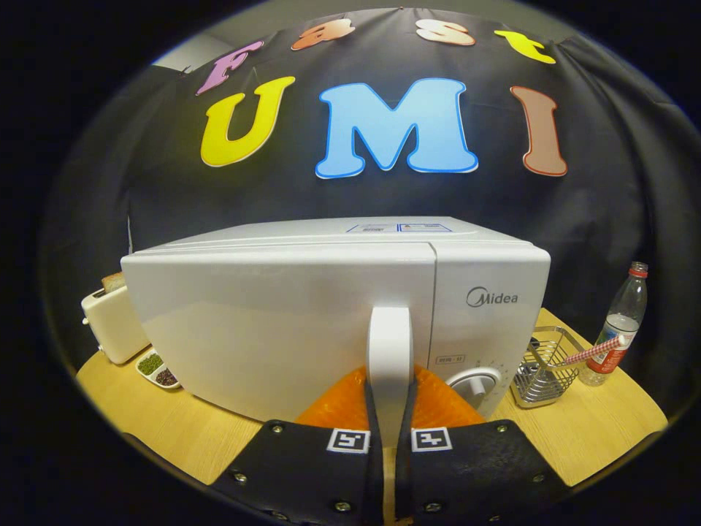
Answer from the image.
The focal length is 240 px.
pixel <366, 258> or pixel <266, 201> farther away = pixel <266, 201>
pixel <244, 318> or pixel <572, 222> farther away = pixel <572, 222>
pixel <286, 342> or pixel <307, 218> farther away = pixel <307, 218>
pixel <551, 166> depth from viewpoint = 36.0 cm
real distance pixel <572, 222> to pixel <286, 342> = 61.2 cm
